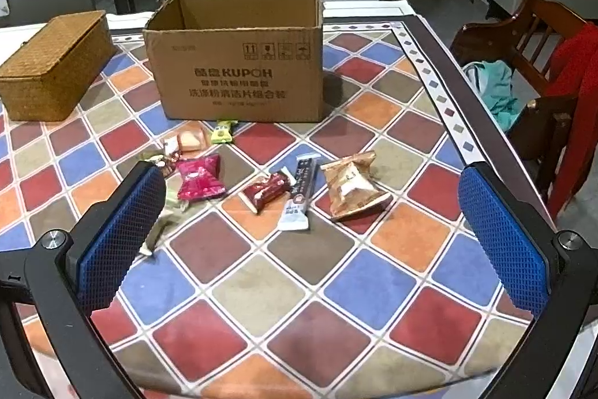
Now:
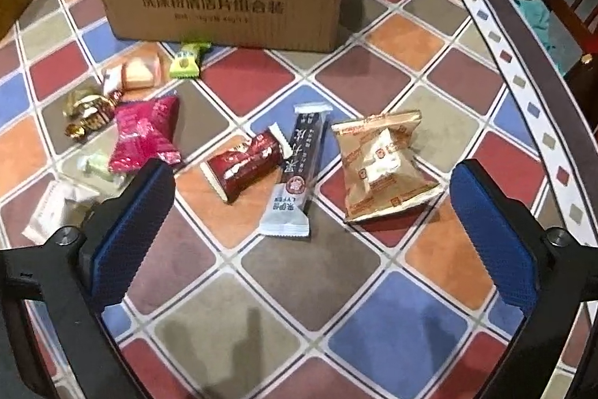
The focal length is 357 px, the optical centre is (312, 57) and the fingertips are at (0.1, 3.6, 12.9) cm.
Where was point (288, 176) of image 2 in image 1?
[294, 195]
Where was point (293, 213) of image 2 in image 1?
[298, 214]
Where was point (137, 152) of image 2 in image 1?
[197, 187]
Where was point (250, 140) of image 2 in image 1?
[269, 176]
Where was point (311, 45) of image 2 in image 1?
[306, 118]
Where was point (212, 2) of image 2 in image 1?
[238, 92]
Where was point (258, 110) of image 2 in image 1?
[273, 160]
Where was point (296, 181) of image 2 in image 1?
[299, 196]
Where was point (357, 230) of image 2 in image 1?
[339, 225]
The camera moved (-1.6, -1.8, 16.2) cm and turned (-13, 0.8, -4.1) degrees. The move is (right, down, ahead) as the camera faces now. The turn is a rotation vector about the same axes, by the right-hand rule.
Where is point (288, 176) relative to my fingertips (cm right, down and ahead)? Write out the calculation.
In image 1: (294, 195)
Lens distortion: too large to triangulate
Depth by eye ~ 22.9 cm
Right of the camera ~ -1.6 cm
Down from the camera ~ 8.0 cm
From the fingertips = (right, down, depth) - fingertips = (-1.6, 8.0, 22.9) - (0.1, 3.6, 12.9) = (-1.7, 4.4, 10.0) cm
Would closing now pinch that exact spot? no
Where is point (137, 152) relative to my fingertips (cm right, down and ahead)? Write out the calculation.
In image 1: (197, 187)
Lens distortion: too large to triangulate
Depth by eye ~ 22.9 cm
Right of the camera ~ -12.6 cm
Down from the camera ~ 6.9 cm
From the fingertips = (right, down, depth) - fingertips = (-12.6, 6.9, 22.9) - (0.1, 3.6, 12.9) = (-12.7, 3.3, 10.0) cm
Would closing now pinch that exact spot? no
